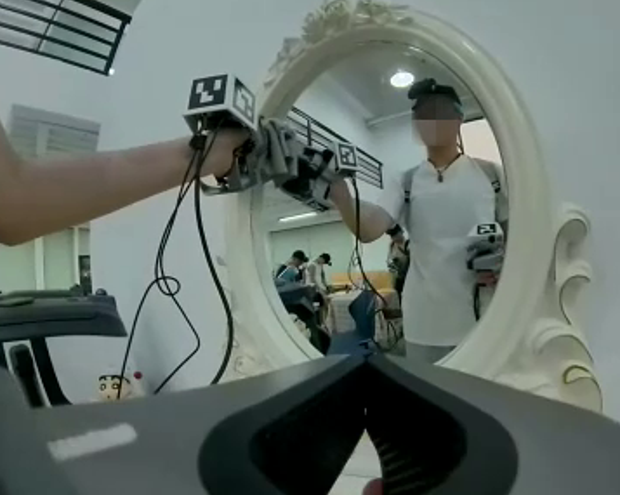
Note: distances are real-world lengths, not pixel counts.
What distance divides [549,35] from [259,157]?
0.446m

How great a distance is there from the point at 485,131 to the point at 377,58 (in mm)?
236

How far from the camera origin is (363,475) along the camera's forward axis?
1.019 feet

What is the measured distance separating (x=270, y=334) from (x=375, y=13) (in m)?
0.576

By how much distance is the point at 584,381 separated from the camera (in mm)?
180

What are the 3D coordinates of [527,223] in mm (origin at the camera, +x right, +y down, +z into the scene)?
(233, -24, 222)

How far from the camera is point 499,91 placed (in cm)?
22.6

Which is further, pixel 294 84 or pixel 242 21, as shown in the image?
pixel 242 21

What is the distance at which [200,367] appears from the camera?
0.642m

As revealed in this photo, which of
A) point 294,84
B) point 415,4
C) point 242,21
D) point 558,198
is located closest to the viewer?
point 558,198

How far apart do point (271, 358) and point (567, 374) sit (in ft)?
1.482

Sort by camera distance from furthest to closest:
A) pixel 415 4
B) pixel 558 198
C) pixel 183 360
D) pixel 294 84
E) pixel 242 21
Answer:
pixel 183 360 → pixel 242 21 → pixel 294 84 → pixel 415 4 → pixel 558 198

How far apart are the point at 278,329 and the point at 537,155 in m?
0.481

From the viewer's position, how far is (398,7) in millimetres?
295

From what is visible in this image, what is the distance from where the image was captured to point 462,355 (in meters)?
0.280

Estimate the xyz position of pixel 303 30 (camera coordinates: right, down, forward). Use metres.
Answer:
(-0.032, -0.395, 0.402)

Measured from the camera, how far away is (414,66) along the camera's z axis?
333mm

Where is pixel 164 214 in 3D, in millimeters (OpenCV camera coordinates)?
(-428, -90, 748)

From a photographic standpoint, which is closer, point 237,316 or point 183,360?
point 237,316

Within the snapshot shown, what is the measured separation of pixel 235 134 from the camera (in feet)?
1.180

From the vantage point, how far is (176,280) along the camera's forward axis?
2.280ft

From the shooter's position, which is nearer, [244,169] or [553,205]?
[553,205]

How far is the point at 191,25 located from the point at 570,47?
109.5cm
